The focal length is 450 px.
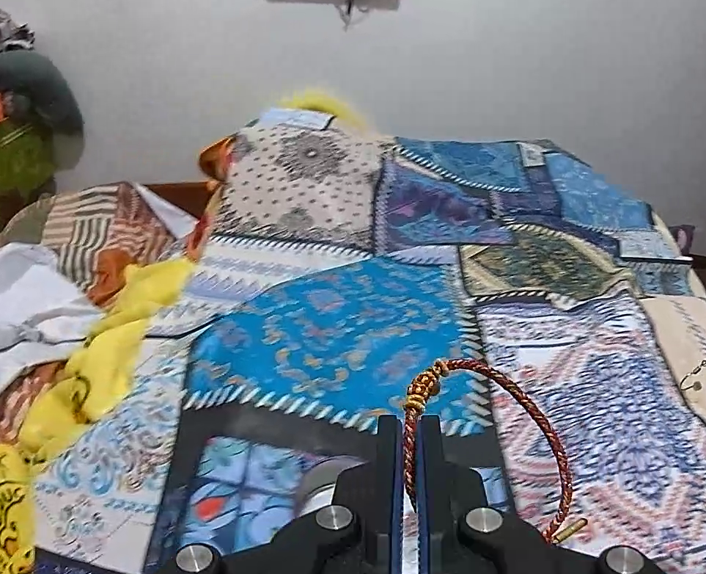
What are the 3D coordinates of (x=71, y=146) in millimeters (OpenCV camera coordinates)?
(-1088, -543, 1419)

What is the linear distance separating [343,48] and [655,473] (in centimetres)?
143.0

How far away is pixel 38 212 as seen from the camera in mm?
888

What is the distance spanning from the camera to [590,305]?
0.39 m

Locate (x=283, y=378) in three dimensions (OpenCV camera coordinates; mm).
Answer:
(-49, 62, 307)

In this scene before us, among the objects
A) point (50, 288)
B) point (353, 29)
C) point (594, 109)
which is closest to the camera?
point (50, 288)

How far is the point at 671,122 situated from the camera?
1.40m

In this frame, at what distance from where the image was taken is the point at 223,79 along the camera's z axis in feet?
4.44

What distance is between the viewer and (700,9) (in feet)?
3.61

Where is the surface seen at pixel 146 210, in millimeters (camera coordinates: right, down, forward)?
(-458, -171, 910)

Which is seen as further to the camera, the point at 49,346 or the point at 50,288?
the point at 50,288

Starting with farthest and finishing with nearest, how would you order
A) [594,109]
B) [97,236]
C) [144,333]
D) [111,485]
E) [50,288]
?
[594,109]
[97,236]
[50,288]
[144,333]
[111,485]

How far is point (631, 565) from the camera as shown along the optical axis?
0.179ft

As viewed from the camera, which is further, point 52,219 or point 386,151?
point 52,219

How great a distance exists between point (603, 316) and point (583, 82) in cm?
138.8

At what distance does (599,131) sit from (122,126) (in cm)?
176.1

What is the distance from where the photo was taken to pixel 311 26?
126.8 cm

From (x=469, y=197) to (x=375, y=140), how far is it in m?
0.19

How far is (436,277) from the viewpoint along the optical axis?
1.606 feet

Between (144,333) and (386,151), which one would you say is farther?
(386,151)

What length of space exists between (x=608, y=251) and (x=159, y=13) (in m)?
1.47

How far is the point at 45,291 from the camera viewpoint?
0.66m

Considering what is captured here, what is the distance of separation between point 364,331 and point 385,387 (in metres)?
0.06
